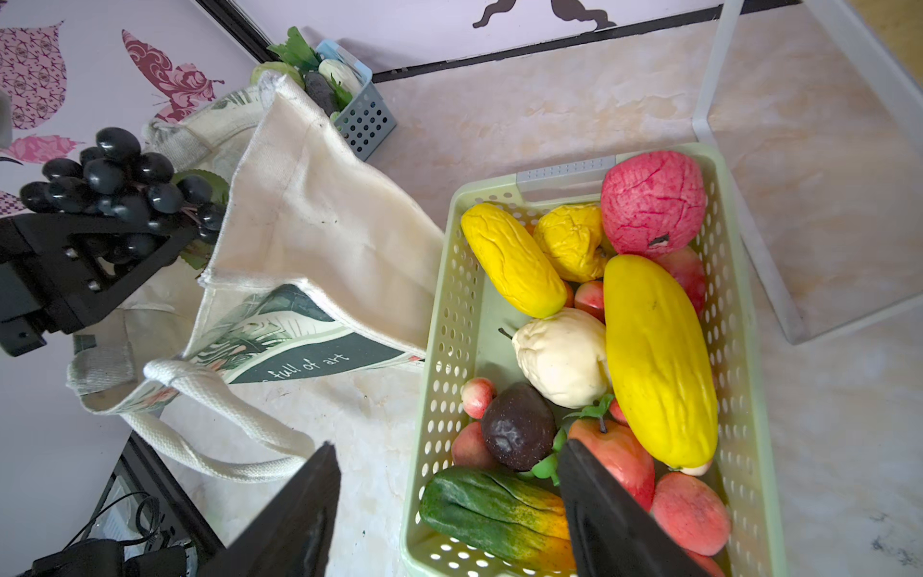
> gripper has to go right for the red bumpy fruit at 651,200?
yes
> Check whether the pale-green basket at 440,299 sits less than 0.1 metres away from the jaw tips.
no
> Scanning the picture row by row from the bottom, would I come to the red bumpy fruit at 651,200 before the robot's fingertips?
No.
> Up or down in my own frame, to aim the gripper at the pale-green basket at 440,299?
It's down.
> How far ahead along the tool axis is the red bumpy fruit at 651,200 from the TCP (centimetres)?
The red bumpy fruit at 651,200 is 14.1 centimetres ahead.
